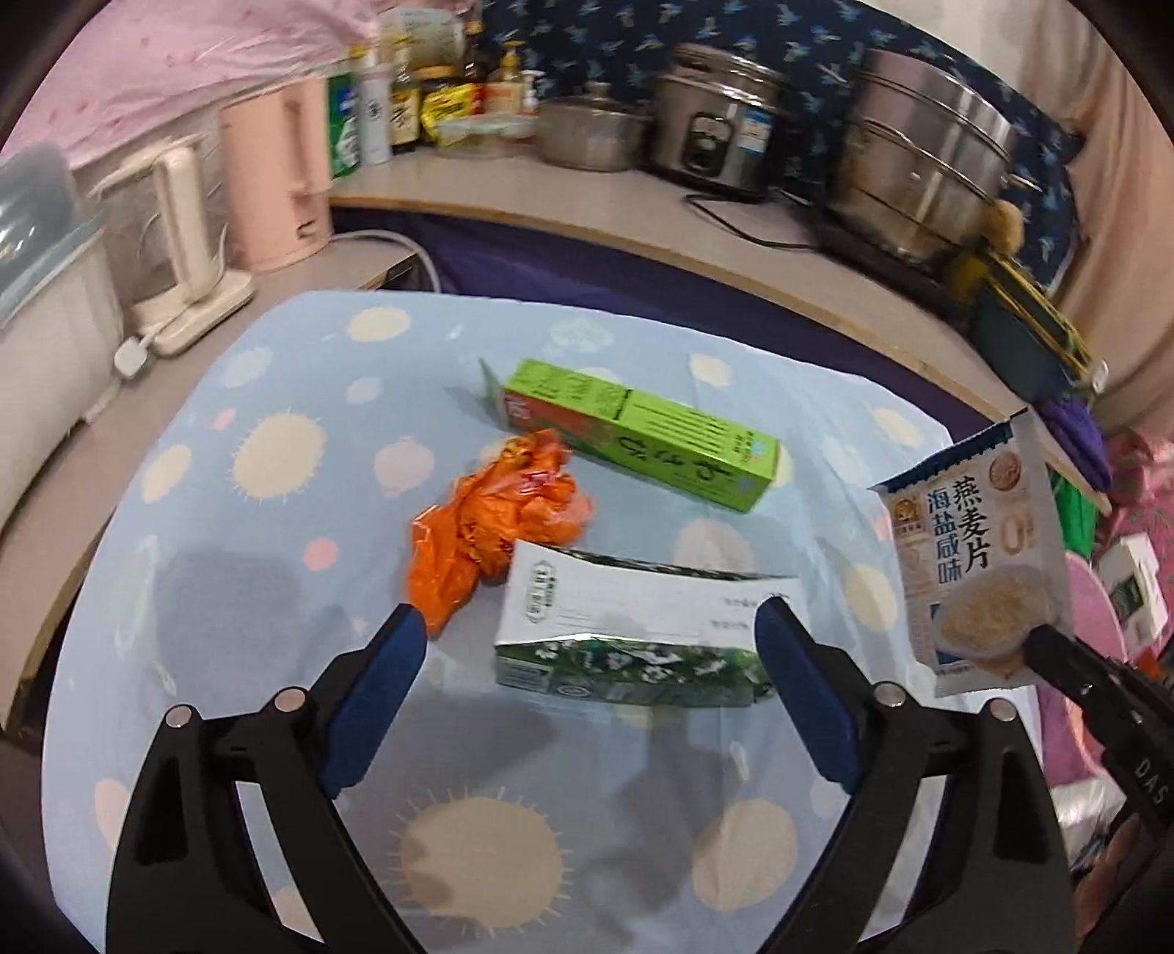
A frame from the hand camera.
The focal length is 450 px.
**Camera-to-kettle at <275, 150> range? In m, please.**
0.316

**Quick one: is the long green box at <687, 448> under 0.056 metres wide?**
yes

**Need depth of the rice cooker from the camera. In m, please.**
0.490

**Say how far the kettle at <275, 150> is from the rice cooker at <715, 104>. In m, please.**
0.607

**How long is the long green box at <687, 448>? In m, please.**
0.145

